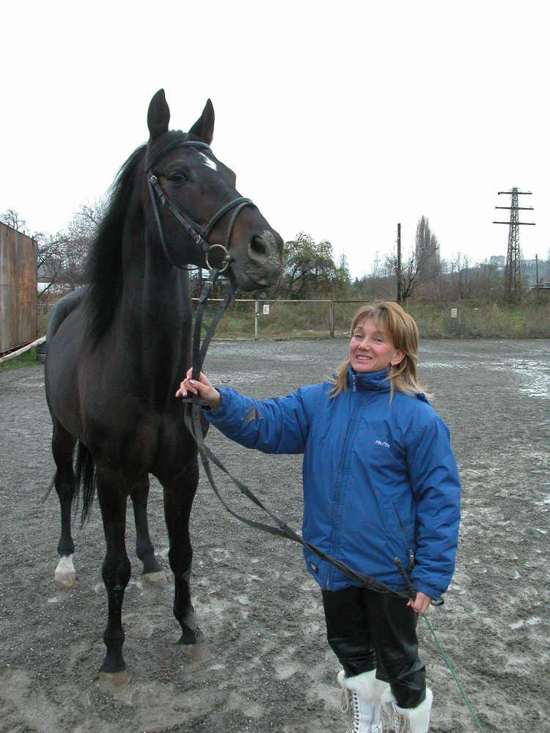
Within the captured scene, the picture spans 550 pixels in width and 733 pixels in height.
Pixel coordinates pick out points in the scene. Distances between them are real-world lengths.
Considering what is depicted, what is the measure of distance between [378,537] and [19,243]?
42.4 ft

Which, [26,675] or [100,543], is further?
[100,543]

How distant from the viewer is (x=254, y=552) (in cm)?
352

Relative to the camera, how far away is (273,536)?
3.82 meters

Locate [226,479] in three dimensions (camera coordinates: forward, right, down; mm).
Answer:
(4973, -450, 1062)

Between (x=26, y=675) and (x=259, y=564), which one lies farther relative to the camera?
(x=259, y=564)

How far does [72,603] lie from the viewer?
2.97 m

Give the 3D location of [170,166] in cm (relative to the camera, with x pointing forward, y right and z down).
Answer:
(211, -41, -79)

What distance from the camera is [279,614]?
110 inches

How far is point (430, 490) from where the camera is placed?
1.71 meters

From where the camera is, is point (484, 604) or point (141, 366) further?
point (484, 604)

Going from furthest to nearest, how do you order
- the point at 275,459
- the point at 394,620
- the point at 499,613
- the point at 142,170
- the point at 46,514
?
the point at 275,459 > the point at 46,514 > the point at 499,613 > the point at 142,170 > the point at 394,620

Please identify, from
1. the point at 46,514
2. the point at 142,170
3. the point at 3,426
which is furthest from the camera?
the point at 3,426

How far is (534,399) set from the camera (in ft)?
28.1

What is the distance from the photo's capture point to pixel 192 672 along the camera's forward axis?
2.40 meters

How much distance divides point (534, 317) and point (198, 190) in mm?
22617

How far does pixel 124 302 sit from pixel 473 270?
37.9 meters

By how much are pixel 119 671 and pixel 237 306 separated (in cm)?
2125

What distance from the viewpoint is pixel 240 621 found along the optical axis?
276cm

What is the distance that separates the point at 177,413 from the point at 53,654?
1326 millimetres

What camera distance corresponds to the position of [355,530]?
1777 mm

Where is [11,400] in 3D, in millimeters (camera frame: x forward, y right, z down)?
(8461, -4204, 544)

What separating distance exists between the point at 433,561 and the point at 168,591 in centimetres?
199
